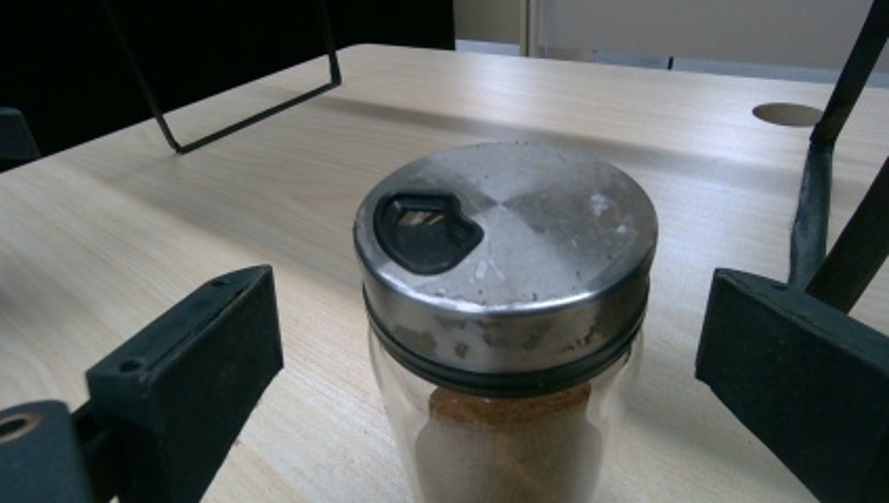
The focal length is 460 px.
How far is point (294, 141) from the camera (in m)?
0.400
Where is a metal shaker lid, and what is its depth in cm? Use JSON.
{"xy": [508, 227], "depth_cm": 8.0}
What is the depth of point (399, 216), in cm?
8.7
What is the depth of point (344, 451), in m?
0.165
